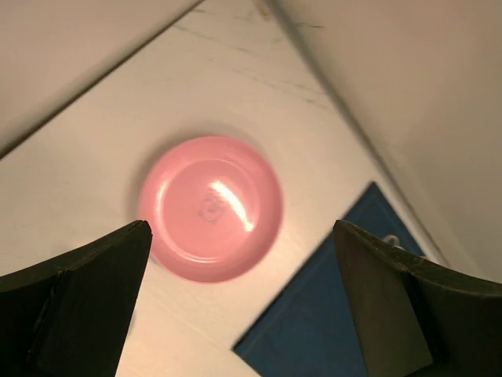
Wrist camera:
Input: Can you confirm the pink plate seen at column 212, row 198 lies to the right of the end effector?
Output: no
Input: Can you confirm the navy-blue cloth placemat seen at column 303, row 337 lies to the right of the end effector?
Output: yes
Input: Advance the TCP 34 centimeters along its approach direction: would it remain short of the pink plate?
Output: no
Input: camera to the navy-blue cloth placemat distance pls
A rough figure will do.
Output: about 52 centimeters
